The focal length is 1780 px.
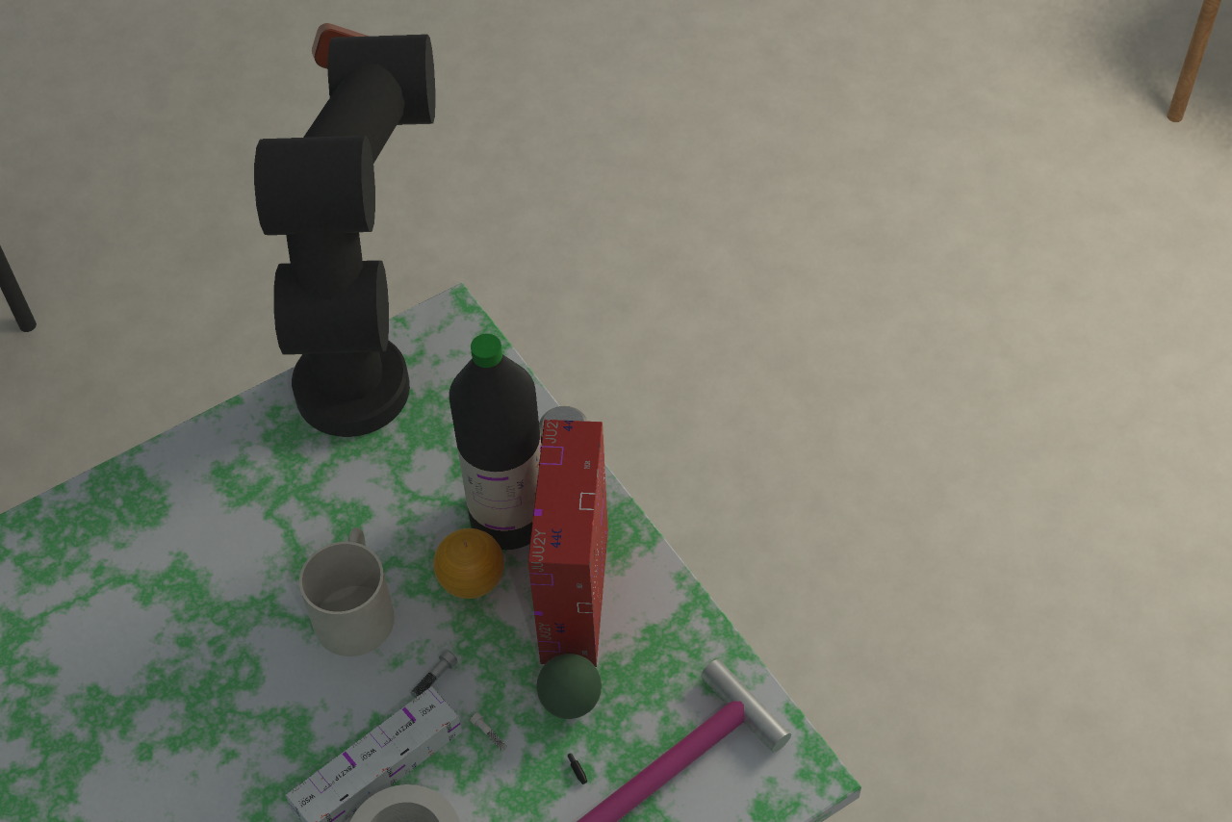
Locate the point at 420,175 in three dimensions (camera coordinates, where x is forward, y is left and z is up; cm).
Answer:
(316.9, 34.9, 41.9)

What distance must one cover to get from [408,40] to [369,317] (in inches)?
13.44

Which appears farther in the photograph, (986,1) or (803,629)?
(986,1)

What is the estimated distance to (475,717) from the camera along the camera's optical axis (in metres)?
1.832

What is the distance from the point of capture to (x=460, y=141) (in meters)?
3.217

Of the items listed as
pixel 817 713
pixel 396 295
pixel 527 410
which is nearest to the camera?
pixel 527 410

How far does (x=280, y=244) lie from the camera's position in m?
3.081

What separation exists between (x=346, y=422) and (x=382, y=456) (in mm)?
57

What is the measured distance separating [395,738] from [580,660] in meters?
0.203

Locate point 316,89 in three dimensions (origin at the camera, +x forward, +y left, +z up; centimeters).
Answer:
(330.2, 55.7, 59.6)

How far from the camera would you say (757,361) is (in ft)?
9.544

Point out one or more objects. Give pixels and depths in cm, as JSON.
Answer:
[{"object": "bottle", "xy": [497, 442], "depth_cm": 179.5}, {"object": "mug", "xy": [345, 589], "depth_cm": 193.4}]

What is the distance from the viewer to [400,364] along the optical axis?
6.804 feet

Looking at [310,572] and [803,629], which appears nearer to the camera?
[310,572]

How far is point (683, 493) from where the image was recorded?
2.762m

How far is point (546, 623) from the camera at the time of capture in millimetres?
1806

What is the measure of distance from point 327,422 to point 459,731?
1.353 ft

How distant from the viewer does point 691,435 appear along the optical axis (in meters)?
2.826
